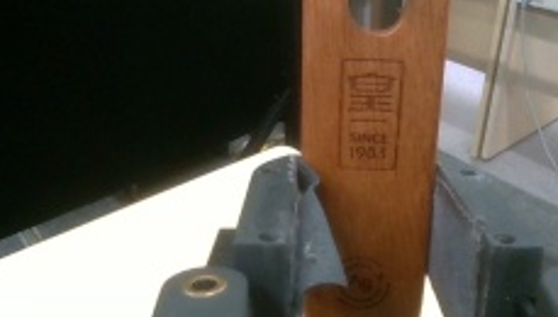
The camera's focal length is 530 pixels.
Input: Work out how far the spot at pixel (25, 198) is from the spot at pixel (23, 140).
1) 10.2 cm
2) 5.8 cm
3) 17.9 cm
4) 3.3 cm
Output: 1) 10.2 cm
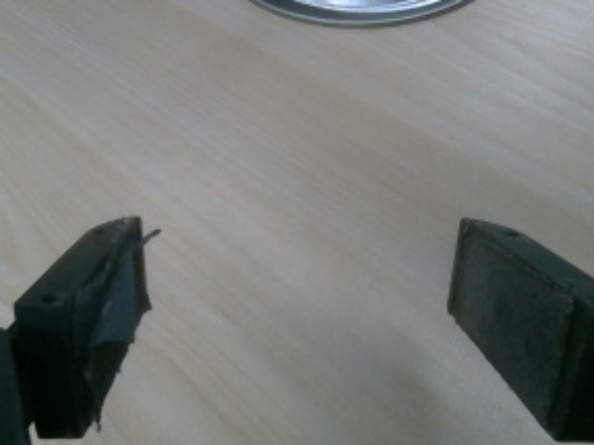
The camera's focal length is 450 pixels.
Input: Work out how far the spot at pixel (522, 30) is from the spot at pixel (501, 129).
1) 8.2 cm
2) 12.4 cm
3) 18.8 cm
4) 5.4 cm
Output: 4) 5.4 cm
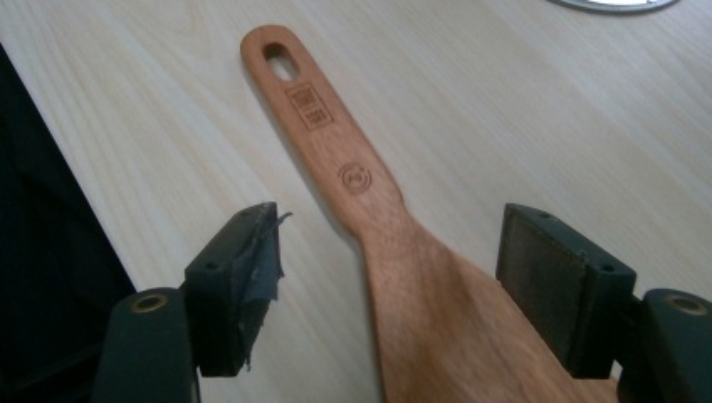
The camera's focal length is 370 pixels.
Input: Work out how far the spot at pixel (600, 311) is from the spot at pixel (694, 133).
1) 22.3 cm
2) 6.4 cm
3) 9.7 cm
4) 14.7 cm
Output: 4) 14.7 cm
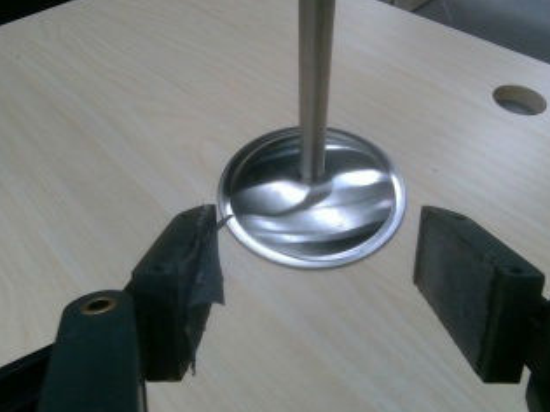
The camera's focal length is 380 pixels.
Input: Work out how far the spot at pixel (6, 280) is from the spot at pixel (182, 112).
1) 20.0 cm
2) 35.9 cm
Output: 1) 20.0 cm
